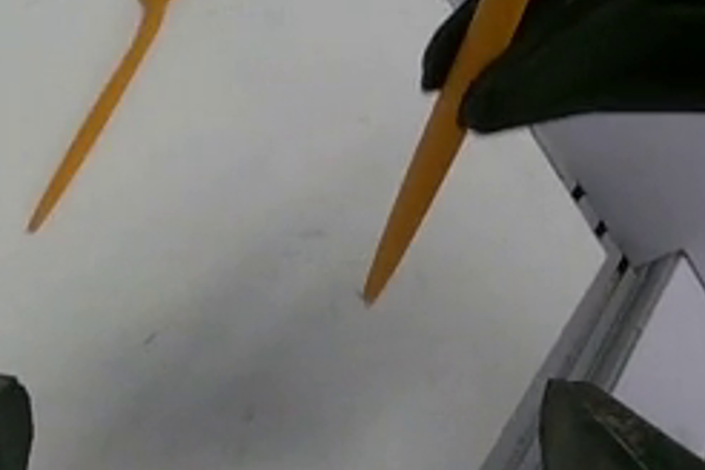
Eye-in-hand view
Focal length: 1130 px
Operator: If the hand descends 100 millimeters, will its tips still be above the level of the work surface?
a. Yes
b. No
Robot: a. Yes
